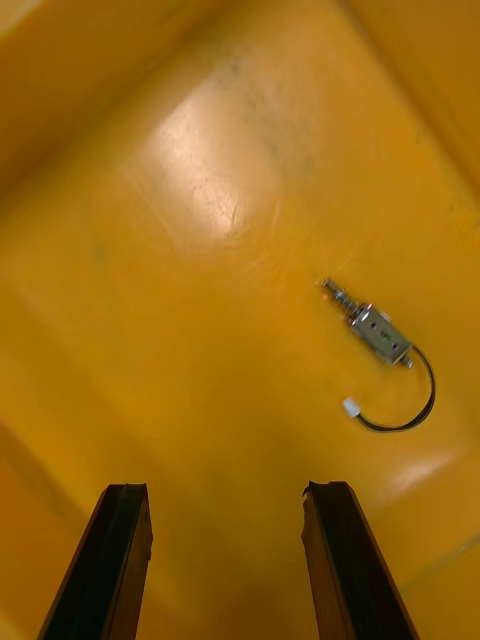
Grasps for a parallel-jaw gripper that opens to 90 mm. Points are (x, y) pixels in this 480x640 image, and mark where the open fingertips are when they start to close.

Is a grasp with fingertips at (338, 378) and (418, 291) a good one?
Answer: Yes

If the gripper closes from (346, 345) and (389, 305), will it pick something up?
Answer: Yes

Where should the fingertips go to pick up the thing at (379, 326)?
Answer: [[334, 344], [384, 291]]

